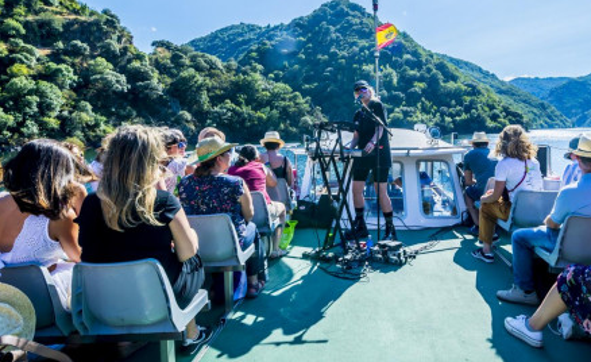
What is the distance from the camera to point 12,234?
2.56 m

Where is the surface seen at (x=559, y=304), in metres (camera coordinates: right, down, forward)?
(1.73, 0.80, 2.41)

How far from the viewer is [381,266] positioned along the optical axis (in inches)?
170

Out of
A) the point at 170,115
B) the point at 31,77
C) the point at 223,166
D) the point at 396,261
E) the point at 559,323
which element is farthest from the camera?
the point at 170,115

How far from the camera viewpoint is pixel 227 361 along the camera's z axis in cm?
279

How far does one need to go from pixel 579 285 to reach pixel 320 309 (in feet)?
6.52

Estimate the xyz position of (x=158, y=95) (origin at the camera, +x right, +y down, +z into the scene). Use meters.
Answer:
(-19.40, -13.01, 59.60)

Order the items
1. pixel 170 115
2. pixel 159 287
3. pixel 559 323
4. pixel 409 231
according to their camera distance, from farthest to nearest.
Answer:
1. pixel 170 115
2. pixel 409 231
3. pixel 559 323
4. pixel 159 287

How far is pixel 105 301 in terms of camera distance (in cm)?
226

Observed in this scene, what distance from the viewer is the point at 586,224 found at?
2.57m

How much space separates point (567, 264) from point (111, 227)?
9.93ft

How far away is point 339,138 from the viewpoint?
419cm

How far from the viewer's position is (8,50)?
5249 centimetres

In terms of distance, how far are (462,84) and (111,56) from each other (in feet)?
183

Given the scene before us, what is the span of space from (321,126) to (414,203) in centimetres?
235

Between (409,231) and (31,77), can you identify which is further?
(31,77)

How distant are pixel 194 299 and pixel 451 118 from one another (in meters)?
55.3

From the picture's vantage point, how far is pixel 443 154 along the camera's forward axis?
214 inches

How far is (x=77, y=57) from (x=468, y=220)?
66.8 meters

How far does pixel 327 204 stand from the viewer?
19.6 feet

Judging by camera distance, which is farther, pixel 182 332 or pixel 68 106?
pixel 68 106

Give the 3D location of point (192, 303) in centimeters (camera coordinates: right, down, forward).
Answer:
(-56, 68, 248)
